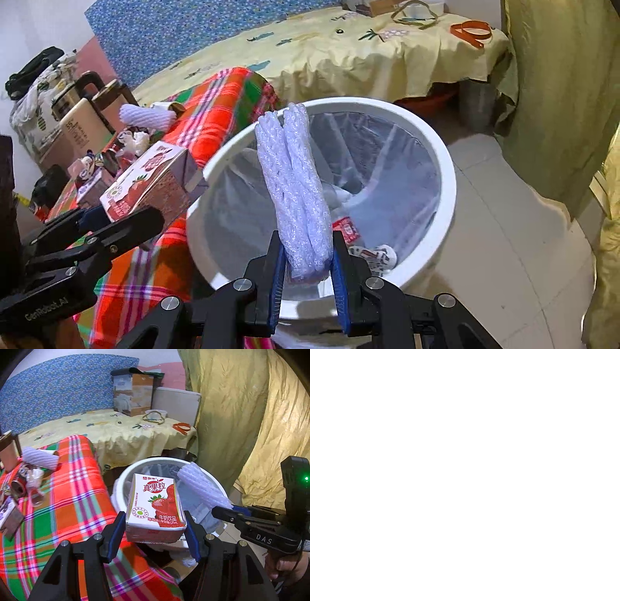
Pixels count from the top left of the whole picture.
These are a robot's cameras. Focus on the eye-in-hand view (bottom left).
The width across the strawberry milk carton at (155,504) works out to 5.0 cm.
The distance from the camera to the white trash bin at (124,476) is 23.7 cm.
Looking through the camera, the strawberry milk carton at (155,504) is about 10.7 cm away.
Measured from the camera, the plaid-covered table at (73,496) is 18.1 cm away.
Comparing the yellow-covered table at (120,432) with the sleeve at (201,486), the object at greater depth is the yellow-covered table.
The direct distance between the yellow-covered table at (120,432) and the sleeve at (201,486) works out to 60.8 cm.
